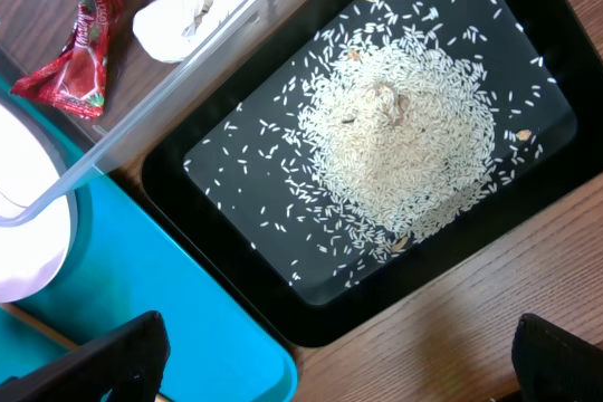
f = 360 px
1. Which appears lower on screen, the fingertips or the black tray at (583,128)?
In the image, the fingertips appear lower than the black tray at (583,128).
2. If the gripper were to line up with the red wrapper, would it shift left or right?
My answer: left.
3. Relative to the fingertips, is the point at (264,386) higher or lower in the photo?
The point at (264,386) is lower in the photo.
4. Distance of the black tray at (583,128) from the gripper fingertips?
roughly 242mm
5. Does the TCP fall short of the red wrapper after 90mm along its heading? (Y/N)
Y
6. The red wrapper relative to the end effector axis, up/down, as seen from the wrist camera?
40mm up.
